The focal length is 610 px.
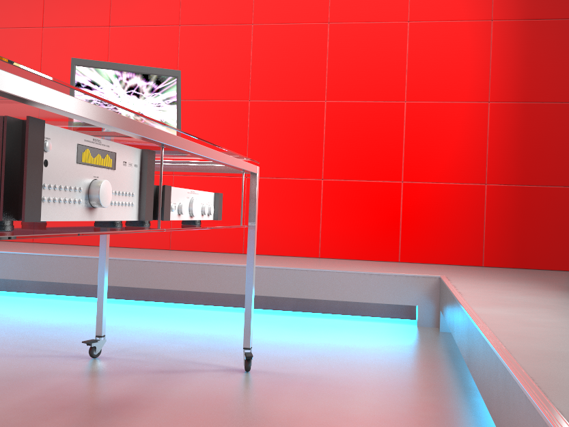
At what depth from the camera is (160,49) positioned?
4.05 meters

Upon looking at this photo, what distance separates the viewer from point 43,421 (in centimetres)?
146

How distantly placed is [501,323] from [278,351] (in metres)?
0.93

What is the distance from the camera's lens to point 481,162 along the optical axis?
3672mm

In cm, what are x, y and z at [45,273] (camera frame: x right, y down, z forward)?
(-130, 33, 332)

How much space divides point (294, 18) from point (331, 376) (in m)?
2.63

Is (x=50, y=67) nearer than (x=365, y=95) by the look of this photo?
No

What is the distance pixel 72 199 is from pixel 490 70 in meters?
3.26

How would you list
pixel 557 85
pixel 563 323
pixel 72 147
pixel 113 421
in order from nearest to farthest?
pixel 72 147 < pixel 113 421 < pixel 563 323 < pixel 557 85

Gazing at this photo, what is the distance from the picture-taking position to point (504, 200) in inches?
144

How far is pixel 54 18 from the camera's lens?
4.20 m

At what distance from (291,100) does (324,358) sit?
209 cm

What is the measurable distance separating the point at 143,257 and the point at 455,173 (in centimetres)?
192

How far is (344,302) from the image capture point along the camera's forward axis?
322cm

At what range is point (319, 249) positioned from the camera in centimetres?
385

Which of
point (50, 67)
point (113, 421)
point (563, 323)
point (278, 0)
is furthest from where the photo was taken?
point (50, 67)

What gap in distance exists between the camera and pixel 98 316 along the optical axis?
210 cm

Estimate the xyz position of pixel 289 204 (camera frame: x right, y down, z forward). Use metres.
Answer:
(0.04, -0.06, 3.88)

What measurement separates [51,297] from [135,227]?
2385 mm

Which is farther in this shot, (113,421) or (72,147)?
(113,421)

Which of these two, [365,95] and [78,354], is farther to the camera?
[365,95]

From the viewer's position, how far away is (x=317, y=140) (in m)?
3.86

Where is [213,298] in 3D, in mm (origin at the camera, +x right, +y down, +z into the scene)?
(-392, 471, 3350)
